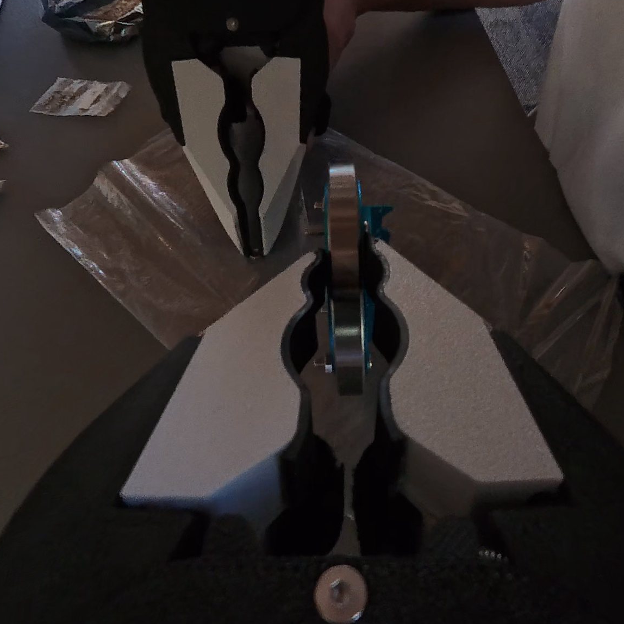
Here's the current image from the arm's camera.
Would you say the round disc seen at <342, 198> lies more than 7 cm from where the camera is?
Yes.

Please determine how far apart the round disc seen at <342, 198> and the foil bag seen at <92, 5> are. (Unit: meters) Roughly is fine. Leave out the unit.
0.36

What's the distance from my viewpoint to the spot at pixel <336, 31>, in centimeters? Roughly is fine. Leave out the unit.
25

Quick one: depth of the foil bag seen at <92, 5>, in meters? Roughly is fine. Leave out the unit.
0.36

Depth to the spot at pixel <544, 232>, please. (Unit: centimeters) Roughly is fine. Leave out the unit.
24

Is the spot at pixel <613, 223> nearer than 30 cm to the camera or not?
Yes.

